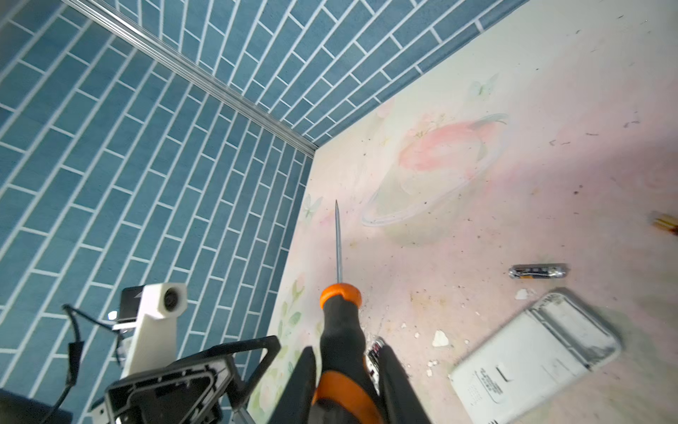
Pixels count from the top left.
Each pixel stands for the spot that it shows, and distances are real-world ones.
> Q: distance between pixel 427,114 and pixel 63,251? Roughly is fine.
roughly 0.74m
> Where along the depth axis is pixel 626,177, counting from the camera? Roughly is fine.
roughly 0.21m
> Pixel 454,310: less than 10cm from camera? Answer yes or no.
no
